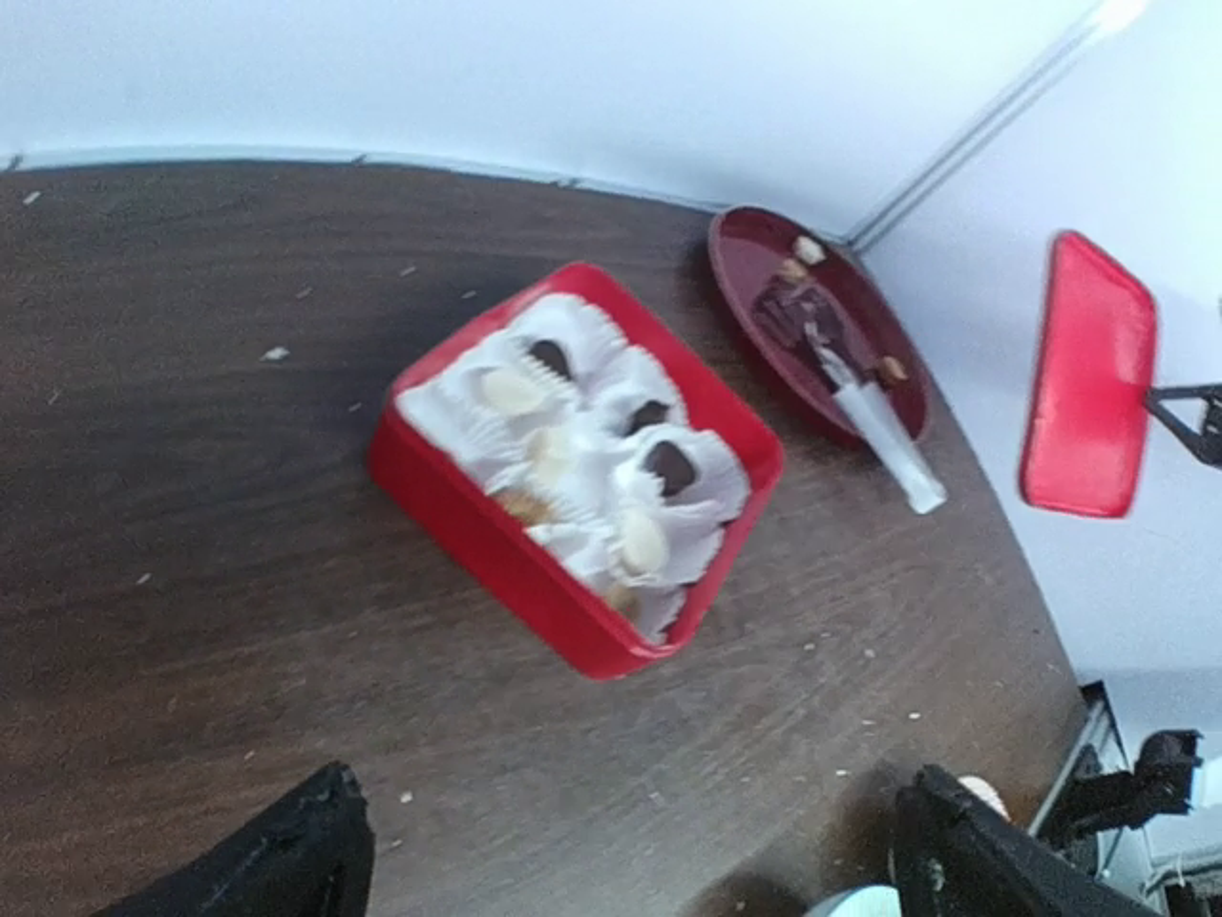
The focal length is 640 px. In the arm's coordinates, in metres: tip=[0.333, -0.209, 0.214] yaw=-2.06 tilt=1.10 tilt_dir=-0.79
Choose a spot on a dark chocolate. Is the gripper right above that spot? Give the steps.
Dark chocolate: at (669, 463)
Spot straight below the gripper: (397, 827)
Error right in the image ~ 0.128 m
Error up in the image ~ 0.222 m
Image right, in the arm's axes = (cos(yaw), sin(yaw)) = (cos(-2.06), sin(-2.06)) = (-0.470, -0.883)
Image up, in the arm's axes = (-sin(yaw), cos(yaw)) = (0.883, -0.470)
Move = error right * image right + error up * image up = 0.128 * (-0.470, -0.883) + 0.222 * (0.883, -0.470) = (0.136, -0.217) m
New position = tip + move = (0.333, -0.209) + (0.136, -0.217) = (0.469, -0.426) m
Length of the move = sqrt(0.136**2 + (-0.217)**2) = 0.256 m
Lined up (within 0.02 m)? 0.256 >= 0.02, so no
